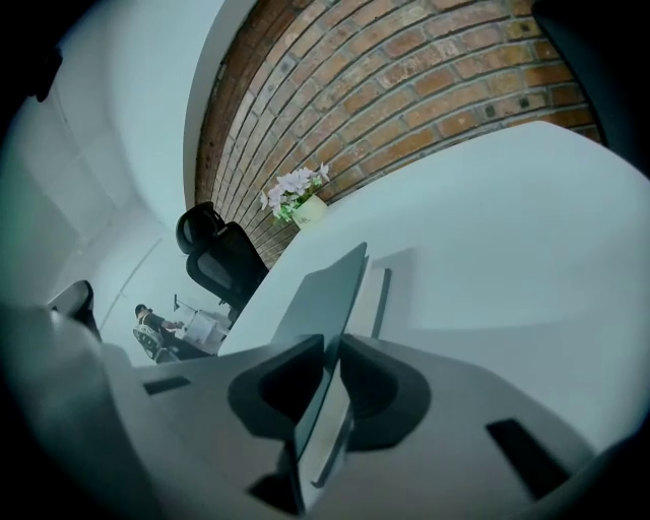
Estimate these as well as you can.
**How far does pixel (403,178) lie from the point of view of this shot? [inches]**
Close to 12.3 inches.

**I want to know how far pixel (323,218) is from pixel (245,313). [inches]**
About 14.7 inches, straight-line.

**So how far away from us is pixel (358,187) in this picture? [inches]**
It's about 20.3 inches away.

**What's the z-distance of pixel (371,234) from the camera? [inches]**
It's roughly 9.7 inches from the lens.

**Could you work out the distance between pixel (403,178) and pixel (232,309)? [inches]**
87.9 inches or so.

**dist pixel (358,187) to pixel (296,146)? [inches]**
Estimated: 10.7 inches.

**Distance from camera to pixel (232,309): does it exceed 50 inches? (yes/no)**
yes

